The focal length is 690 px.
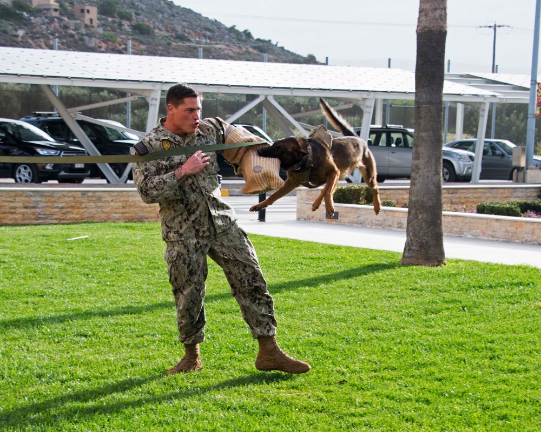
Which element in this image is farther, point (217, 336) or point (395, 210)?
point (395, 210)

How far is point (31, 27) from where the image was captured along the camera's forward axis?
2199 inches

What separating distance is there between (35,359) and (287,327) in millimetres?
2078

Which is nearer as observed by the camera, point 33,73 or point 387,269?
point 387,269

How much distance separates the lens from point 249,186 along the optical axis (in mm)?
2818

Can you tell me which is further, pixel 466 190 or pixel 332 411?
pixel 466 190

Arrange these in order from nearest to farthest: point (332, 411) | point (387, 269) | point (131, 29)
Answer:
point (332, 411), point (387, 269), point (131, 29)

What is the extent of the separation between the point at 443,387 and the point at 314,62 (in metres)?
73.6

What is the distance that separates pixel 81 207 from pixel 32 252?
3.83 meters

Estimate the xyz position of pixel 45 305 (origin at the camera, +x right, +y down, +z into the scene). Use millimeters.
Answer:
(-2220, 890, 6816)

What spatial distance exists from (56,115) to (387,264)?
17845mm

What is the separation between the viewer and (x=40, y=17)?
57844 mm

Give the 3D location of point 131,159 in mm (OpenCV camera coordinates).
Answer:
(-706, -289, 3496)

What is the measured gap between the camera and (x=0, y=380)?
477 cm

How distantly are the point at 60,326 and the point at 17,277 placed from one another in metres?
2.33

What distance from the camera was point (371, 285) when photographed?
756 centimetres

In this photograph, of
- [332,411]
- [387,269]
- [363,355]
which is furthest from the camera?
[387,269]

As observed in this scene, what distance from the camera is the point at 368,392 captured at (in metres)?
4.43

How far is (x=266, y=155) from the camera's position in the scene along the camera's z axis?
2.57 m

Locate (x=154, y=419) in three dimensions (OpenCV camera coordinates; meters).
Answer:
(-0.68, 1.20, 4.06)

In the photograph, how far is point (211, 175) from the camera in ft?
14.4

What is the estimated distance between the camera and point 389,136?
13.7 m

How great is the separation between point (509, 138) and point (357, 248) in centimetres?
3083
